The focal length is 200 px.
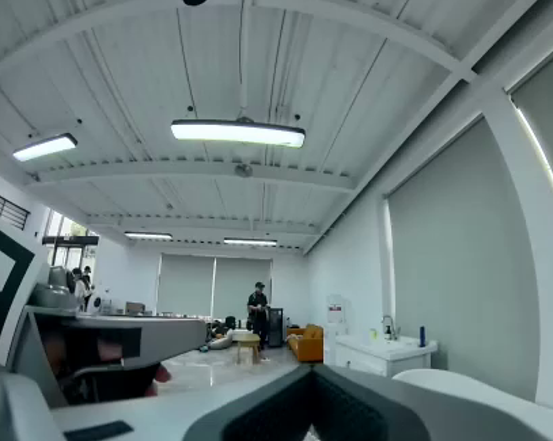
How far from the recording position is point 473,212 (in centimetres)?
117.7

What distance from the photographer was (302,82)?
1.692 meters

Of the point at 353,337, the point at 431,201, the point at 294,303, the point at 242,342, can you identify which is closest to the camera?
the point at 431,201

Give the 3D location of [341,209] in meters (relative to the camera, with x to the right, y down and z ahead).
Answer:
(1.093, -0.208, 3.378)

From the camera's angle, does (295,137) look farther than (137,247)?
No

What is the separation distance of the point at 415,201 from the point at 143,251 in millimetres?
6729

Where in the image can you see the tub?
[512, 411]

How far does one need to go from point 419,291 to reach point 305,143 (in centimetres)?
205.3

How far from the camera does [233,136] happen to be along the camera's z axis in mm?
1883

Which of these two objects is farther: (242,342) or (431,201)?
(242,342)

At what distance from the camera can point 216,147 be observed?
2.508 metres

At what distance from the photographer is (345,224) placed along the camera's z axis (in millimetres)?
3458

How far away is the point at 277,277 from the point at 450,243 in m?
4.808

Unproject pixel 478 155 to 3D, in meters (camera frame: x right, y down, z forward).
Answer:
(1.545, -0.620, 1.167)

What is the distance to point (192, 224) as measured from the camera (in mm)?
4503

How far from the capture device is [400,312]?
1845 millimetres

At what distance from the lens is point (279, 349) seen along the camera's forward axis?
463.1 cm

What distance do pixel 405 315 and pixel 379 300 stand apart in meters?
0.364
